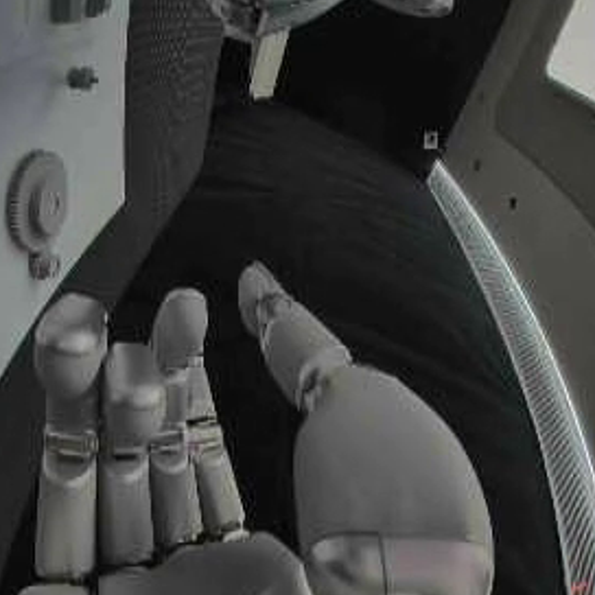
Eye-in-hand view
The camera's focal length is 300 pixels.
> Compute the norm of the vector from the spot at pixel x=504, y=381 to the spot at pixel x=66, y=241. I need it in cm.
173.7
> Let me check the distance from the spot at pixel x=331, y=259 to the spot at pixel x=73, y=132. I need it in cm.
115.1
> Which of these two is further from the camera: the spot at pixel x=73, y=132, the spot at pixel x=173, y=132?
spot at pixel x=173, y=132
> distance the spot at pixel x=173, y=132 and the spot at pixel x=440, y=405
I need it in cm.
108.4
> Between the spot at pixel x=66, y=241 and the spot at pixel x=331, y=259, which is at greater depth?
spot at pixel x=331, y=259
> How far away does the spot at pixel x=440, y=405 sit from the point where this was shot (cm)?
101.6
